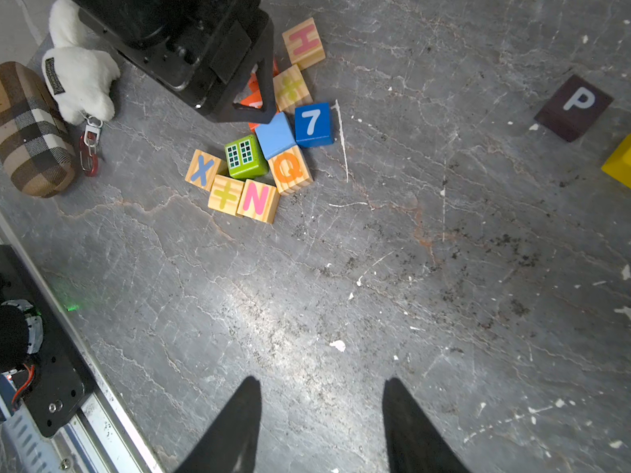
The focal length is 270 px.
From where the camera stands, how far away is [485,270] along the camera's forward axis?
0.198 m

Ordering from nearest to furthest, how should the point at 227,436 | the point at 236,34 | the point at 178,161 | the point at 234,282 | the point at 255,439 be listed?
the point at 227,436
the point at 255,439
the point at 236,34
the point at 234,282
the point at 178,161

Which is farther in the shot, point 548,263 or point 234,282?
point 234,282

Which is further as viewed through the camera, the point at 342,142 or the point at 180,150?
the point at 180,150

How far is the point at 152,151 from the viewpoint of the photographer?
0.285 m

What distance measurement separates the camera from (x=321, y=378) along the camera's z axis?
0.734ft

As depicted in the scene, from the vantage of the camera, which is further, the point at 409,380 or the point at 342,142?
the point at 342,142

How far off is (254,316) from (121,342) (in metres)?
0.146

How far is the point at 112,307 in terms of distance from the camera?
283 millimetres

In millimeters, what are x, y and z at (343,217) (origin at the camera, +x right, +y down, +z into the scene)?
(23, -15, 228)

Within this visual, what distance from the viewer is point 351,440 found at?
0.214 m

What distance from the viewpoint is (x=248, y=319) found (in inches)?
9.60

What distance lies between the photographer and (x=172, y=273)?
0.877 ft

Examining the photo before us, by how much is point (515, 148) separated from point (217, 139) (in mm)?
255

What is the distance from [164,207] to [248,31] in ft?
0.598

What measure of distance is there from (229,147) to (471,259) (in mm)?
216

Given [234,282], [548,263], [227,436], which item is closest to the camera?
[227,436]

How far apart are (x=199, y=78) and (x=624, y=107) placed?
0.281m

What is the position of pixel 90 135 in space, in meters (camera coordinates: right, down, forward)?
(-0.241, -0.101, 0.299)

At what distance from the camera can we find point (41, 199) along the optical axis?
32.0 cm

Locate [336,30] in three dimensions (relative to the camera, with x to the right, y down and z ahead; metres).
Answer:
(0.019, -0.173, 0.242)

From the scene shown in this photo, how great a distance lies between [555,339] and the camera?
184 millimetres

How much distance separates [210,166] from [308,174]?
0.092 metres
